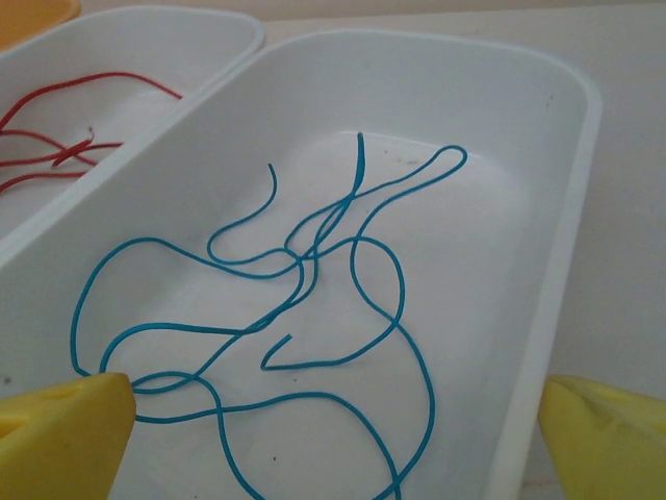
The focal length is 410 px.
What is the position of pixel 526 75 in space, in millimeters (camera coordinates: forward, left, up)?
(190, -91, 82)

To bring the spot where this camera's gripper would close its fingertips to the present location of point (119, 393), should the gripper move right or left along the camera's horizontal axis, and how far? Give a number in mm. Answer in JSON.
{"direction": "left", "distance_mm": 48}

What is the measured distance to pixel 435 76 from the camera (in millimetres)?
215

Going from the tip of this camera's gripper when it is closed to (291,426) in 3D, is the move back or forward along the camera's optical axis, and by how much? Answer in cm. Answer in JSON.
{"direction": "forward", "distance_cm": 5.6}

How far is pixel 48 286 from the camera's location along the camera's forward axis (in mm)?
146

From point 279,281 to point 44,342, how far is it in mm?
94

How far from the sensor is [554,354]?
0.159m

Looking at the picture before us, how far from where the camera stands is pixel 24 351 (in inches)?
5.45

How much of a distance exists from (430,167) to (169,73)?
0.217 m

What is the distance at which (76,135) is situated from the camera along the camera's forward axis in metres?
0.292

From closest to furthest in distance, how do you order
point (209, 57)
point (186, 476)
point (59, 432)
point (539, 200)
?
point (59, 432) → point (186, 476) → point (539, 200) → point (209, 57)

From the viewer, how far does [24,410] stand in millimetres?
73

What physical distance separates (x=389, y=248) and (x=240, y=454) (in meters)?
0.110

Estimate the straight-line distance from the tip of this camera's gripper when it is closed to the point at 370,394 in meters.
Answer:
0.066

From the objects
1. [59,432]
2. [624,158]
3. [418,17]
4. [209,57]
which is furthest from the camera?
[418,17]

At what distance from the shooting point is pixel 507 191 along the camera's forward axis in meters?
0.211

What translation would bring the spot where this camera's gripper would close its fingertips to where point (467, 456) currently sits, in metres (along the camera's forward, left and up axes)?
(0.039, -0.043, -0.034)

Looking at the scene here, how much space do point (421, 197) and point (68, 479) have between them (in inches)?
7.41

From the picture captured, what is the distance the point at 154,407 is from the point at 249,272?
71 mm

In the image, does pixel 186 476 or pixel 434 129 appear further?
pixel 434 129

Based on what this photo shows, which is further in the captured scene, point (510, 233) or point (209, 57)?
point (209, 57)

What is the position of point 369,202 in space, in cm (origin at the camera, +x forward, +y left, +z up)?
(22.1, -2.1, 2.6)

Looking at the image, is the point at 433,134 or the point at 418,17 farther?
the point at 418,17

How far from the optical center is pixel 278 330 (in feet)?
0.579

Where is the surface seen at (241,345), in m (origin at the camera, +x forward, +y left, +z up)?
(0.174, 0.038, -0.040)

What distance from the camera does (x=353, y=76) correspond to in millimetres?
233

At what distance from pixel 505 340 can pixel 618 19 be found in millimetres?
339
